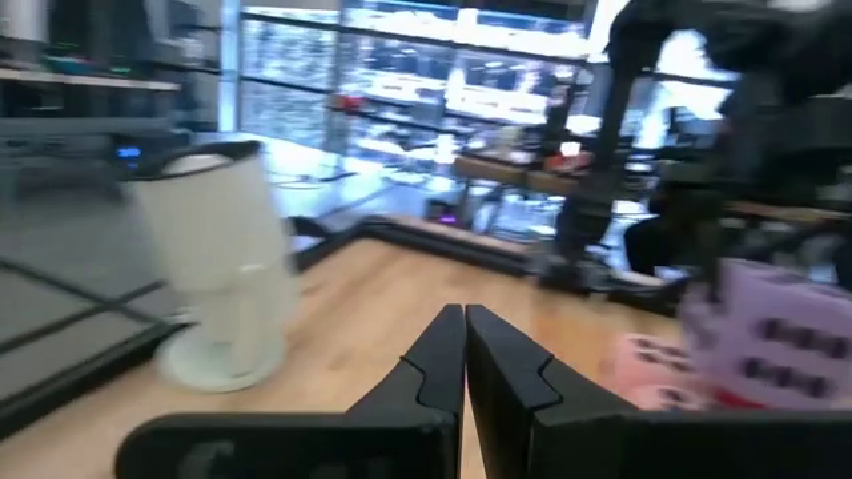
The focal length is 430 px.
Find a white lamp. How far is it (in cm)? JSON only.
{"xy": [220, 234], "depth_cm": 31.9}
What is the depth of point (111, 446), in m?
0.297
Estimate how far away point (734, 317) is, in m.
0.287
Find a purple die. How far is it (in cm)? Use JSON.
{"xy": [774, 357], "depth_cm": 28.1}
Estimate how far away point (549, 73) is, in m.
4.026
